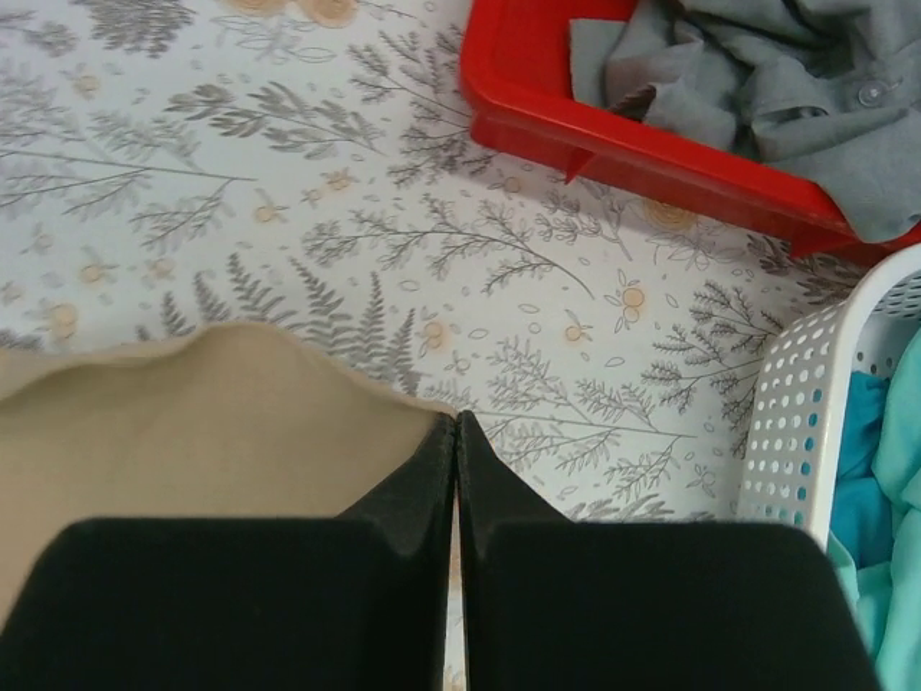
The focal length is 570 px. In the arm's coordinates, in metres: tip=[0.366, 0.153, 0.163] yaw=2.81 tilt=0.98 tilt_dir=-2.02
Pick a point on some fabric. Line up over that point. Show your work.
Fabric: at (803, 87)
Going straight down, the gripper lands at: (412, 415)
Error right in the image ≈ 0.185 m
Error up in the image ≈ 0.160 m
Image right, in the arm's axes = (cos(yaw), sin(yaw)) = (cos(2.81), sin(2.81)) = (-0.946, 0.326)
Image up, in the arm's axes = (-sin(yaw), cos(yaw)) = (-0.326, -0.946)
Move = error right × image right + error up × image up = 0.185 × (-0.946, 0.326) + 0.160 × (-0.326, -0.946) = (-0.227, -0.091) m
Target = tip + move = (0.366, 0.153) + (-0.227, -0.091) = (0.139, 0.062) m
Distance to move = √((-0.227)² + (-0.091)²) = 0.245 m
Already lined up (within 0.02 m)? 0.245 ≥ 0.02, so no
